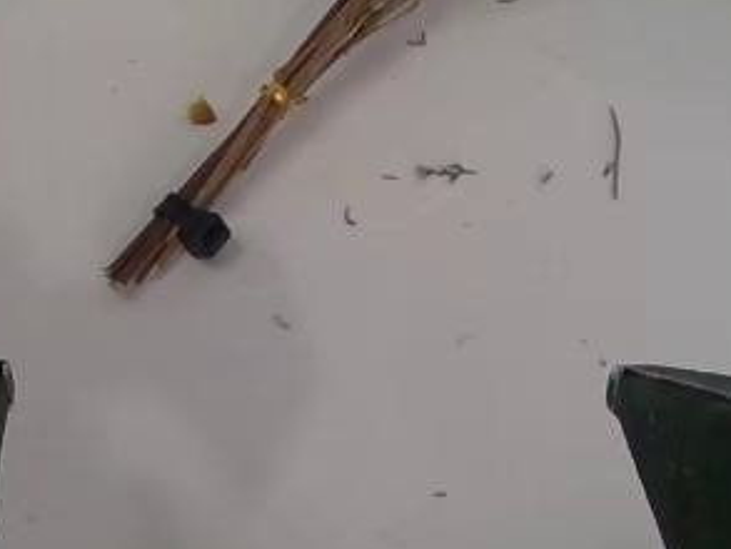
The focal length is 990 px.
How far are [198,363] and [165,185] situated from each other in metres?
0.045

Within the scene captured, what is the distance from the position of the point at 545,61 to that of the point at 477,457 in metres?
0.130

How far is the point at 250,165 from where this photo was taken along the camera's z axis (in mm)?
233

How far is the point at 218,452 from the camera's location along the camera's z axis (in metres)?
0.190

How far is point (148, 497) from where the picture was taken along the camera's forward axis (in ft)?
0.592

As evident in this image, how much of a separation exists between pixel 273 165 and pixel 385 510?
8.7cm

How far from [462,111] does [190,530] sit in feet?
0.453

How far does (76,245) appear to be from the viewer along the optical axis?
0.675ft

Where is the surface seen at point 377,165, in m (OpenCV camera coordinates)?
(0.003, -0.027, 0.247)

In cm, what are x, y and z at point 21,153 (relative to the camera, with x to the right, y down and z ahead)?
(-7.7, -2.7, 21.4)

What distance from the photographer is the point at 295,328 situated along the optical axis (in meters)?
0.212

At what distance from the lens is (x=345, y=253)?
22.8 centimetres

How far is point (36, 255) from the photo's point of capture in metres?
0.201

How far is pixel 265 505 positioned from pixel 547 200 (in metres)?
0.114

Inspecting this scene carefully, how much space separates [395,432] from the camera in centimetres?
20.4

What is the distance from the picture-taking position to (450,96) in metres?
0.268

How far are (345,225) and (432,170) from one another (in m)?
0.032

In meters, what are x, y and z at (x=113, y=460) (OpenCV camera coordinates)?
(-0.048, 0.035, 0.182)
